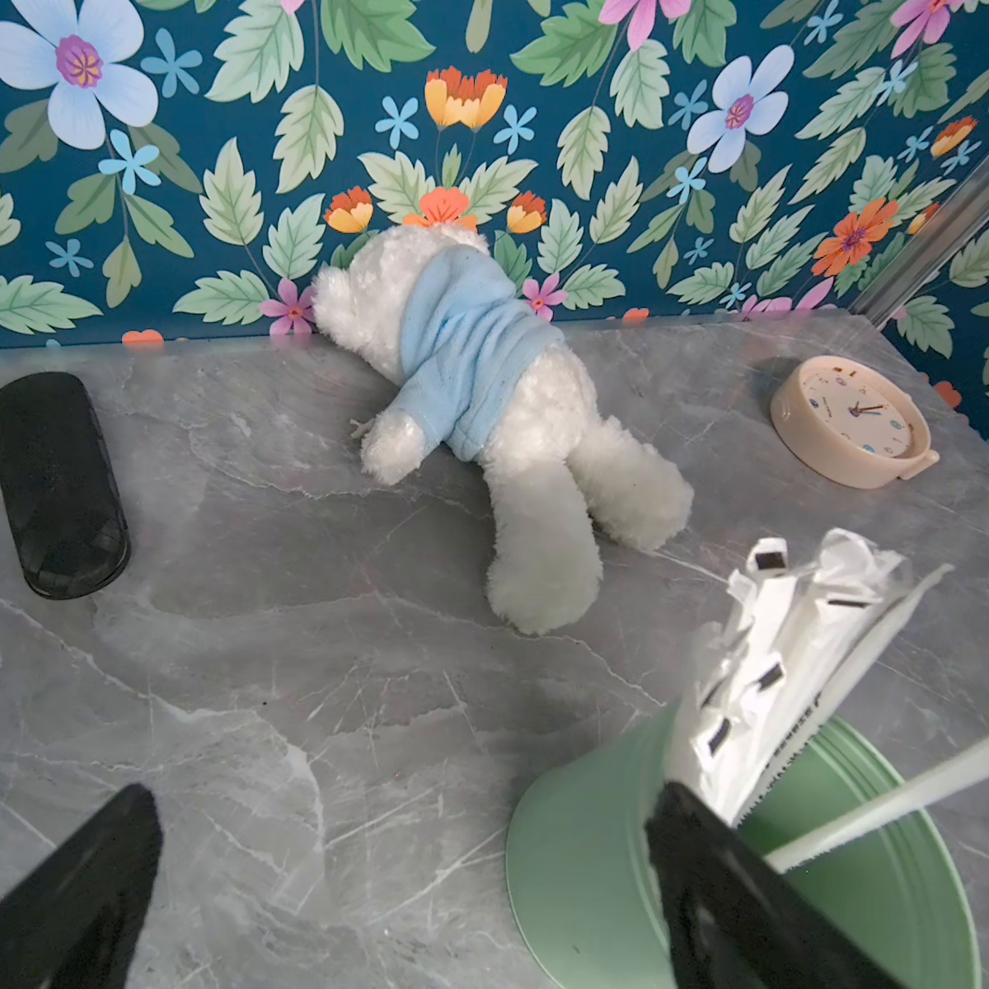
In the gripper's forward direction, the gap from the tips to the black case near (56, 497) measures 23.8 cm.
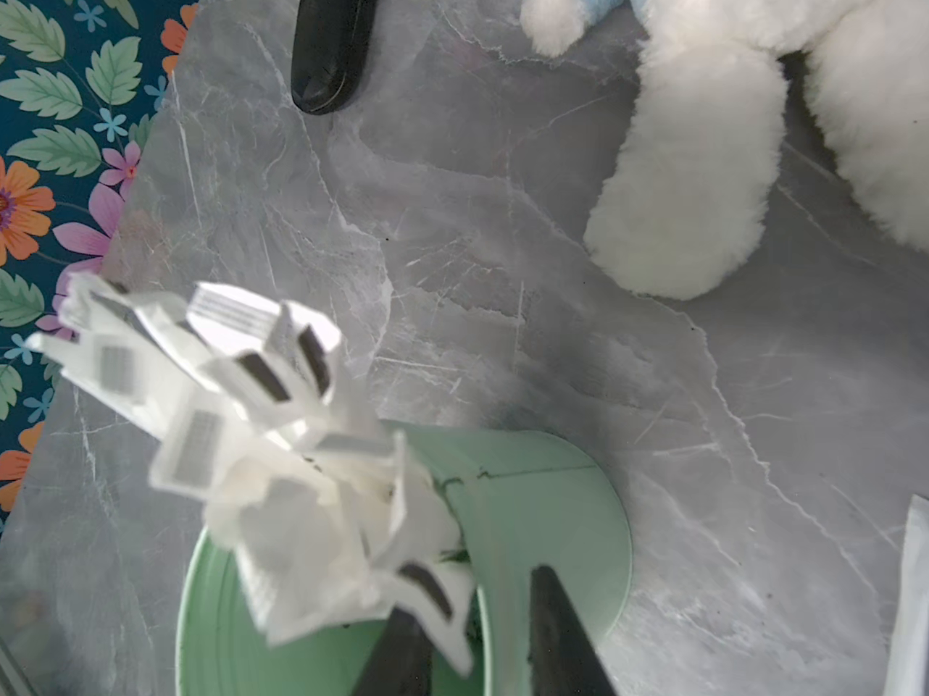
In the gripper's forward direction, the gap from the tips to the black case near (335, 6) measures 36.0 cm.
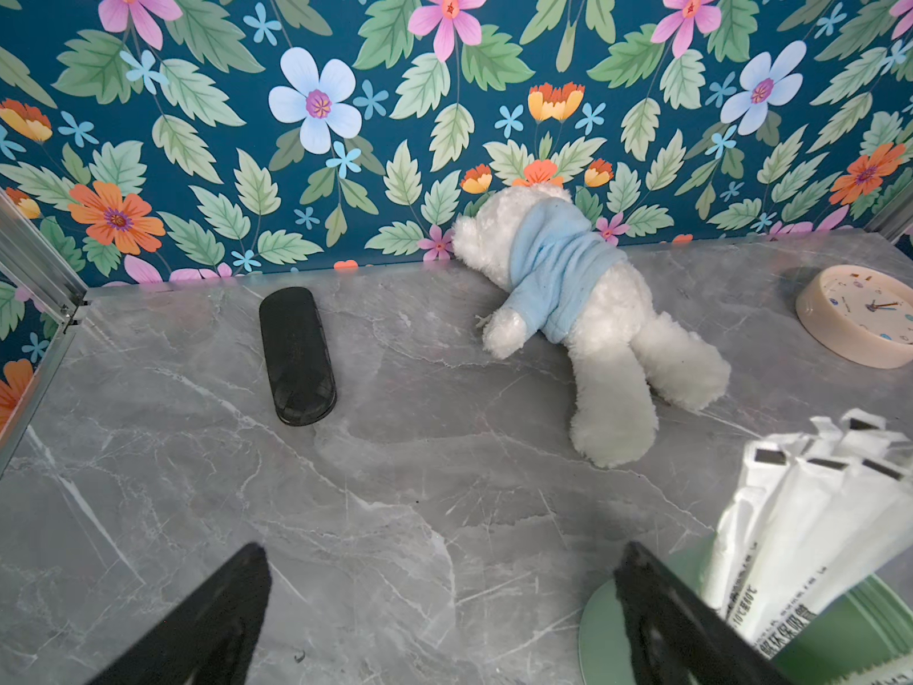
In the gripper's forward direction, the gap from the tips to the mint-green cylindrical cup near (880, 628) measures 3.7 cm.
